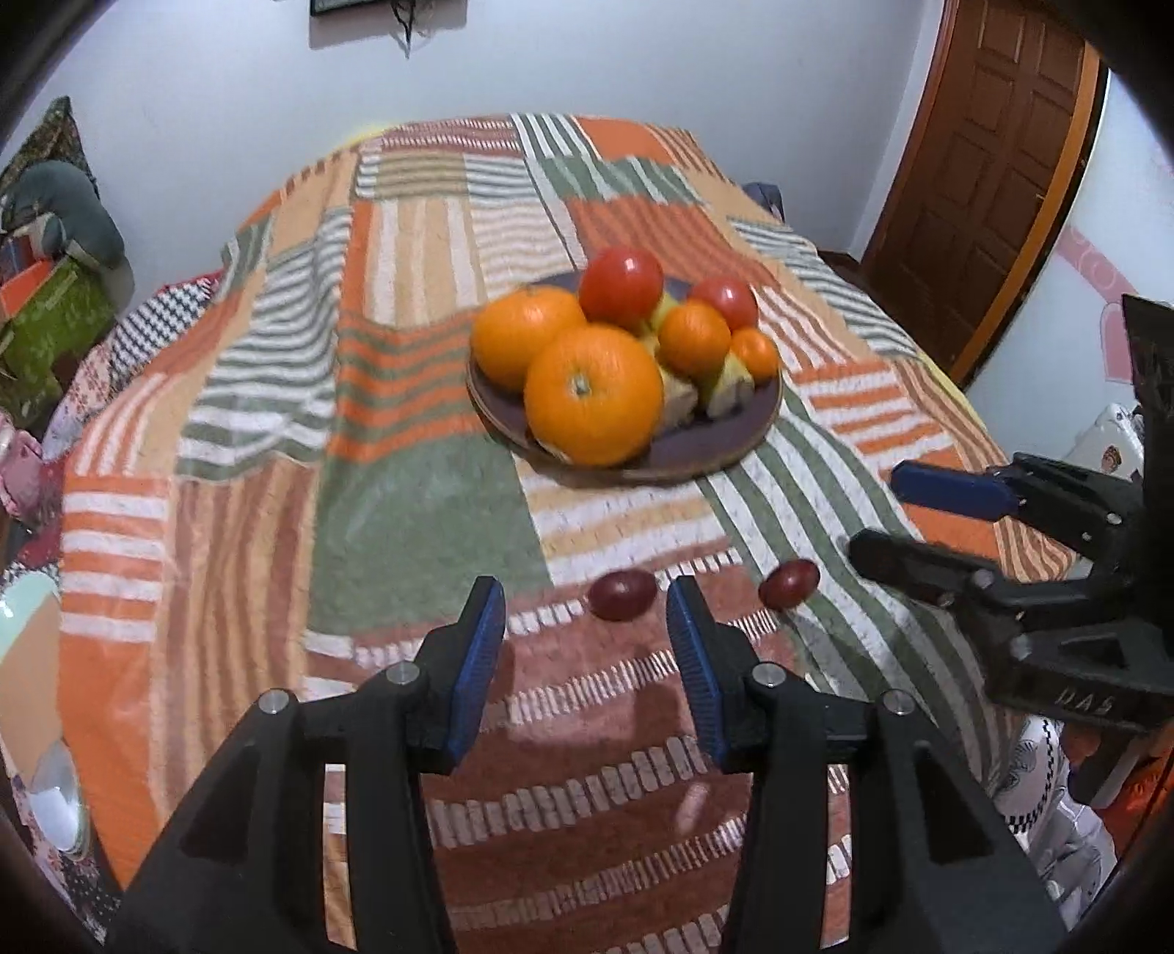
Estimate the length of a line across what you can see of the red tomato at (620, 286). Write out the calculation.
Actual span ≈ 4.2 cm
Opposite edges: (582, 276), (661, 297)
Span in the image = sqrt((661 - 582)^2 + (297 - 276)^2) = 82 px
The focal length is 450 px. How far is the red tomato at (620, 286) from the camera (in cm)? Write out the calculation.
Distance = focal length * actual span / span in the image = 450 * 4.2 / 82 = 23.0 cm
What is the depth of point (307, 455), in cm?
21.3
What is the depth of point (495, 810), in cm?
12.2
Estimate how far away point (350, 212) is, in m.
0.329
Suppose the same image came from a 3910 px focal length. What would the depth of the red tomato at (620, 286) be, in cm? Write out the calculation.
Distance = focal length * actual span / span in the image = 3910 * 4.2 / 82 = 200.3 cm
